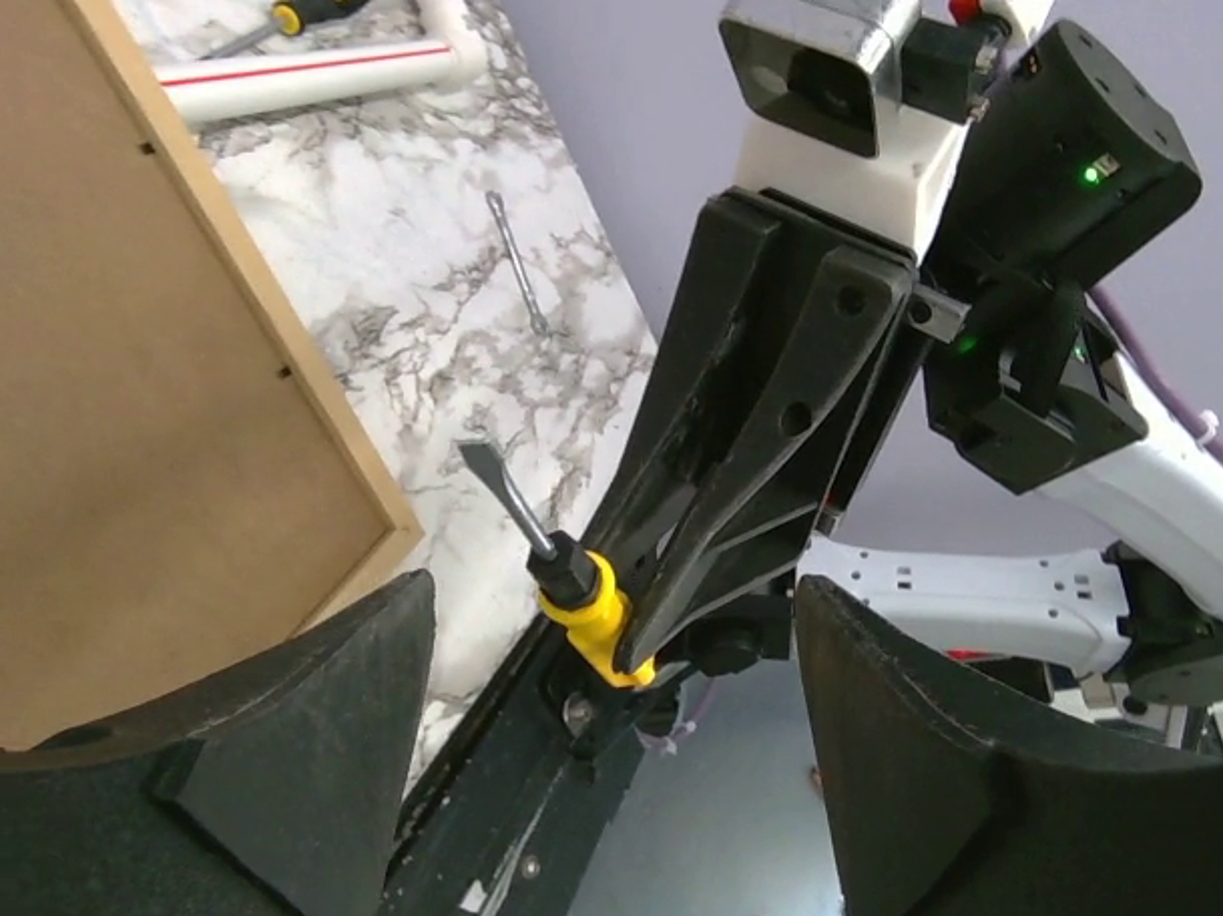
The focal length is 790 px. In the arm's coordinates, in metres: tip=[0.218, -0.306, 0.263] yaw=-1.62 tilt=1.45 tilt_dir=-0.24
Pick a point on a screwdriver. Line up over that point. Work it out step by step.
Screwdriver: pixel (583, 601)
Spot straight below the gripper: (27, 727)
Error right in the image ≈ 0.025 m
Error up in the image ≈ 0.010 m
Image right, in the arm's axes = (cos(yaw), sin(yaw)) = (cos(-1.62), sin(-1.62)) = (-0.049, -0.999)
Image up, in the arm's axes = (-sin(yaw), cos(yaw)) = (0.999, -0.049)
Move = error right × image right + error up × image up = 0.025 × (-0.049, -0.999) + 0.010 × (0.999, -0.049) = (0.009, -0.025) m
Target = tip + move = (0.218, -0.306) + (0.009, -0.025) = (0.227, -0.331) m
Distance to move = √(0.009² + (-0.025)²) = 0.027 m
Lined up before moving (within 0.02 m)? 0.027 ≥ 0.02, so no
